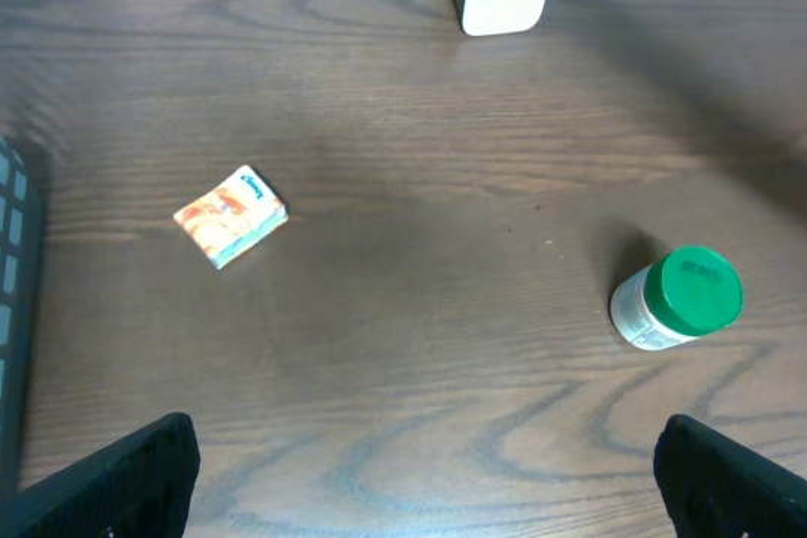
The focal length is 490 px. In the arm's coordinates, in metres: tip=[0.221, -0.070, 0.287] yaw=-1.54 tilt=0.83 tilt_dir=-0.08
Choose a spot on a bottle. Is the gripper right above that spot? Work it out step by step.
Bottle: pixel (677, 301)
Where the gripper would land: (370, 452)
Offset right in the picture ≈ 0.214 m
Offset up in the picture ≈ 0.104 m
Picture right, in the arm's axes = (cos(yaw), sin(yaw)) = (cos(-1.54), sin(-1.54)) = (0.031, -1.000)
Picture up, in the arm's axes = (-sin(yaw), cos(yaw)) = (1.000, 0.031)
Move = offset right × picture right + offset up × picture up = 0.214 × (0.031, -1.000) + 0.104 × (1.000, 0.031) = (0.111, -0.211) m
Goal = tip + move = (0.221, -0.070) + (0.111, -0.211) = (0.332, -0.281) m
Distance to move = √(0.111² + (-0.211)²) = 0.238 m
Lined up (within 0.02 m)? 0.238 ≥ 0.02, so no
